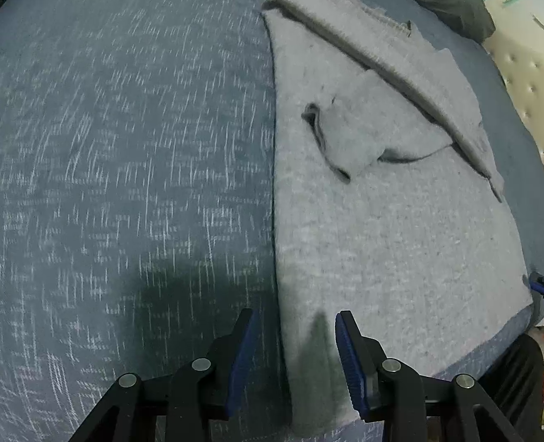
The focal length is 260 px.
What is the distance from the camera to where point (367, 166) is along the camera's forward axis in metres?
0.212

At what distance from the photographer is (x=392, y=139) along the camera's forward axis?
0.233m

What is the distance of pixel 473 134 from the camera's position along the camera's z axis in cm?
33.8

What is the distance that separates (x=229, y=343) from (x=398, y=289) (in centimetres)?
15.7

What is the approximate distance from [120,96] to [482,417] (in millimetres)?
259

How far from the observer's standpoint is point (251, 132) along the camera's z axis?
185 millimetres

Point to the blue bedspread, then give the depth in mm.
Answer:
(109,153), 145 mm

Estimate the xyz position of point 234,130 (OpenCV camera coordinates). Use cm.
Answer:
(-2.7, -6.5, 18.0)

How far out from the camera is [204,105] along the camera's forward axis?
0.176 metres

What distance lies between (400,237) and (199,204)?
0.163m

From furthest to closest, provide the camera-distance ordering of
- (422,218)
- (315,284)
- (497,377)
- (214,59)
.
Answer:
(497,377) → (422,218) → (214,59) → (315,284)

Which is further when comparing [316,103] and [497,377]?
[497,377]

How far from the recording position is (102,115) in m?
0.148

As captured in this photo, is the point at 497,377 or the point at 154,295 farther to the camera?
the point at 497,377

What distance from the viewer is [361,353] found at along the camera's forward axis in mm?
82

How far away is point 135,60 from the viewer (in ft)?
0.541

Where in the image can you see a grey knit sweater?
(398, 235)

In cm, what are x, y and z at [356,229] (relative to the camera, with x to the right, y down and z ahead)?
(6.3, 0.6, 18.8)

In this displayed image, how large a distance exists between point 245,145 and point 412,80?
270mm
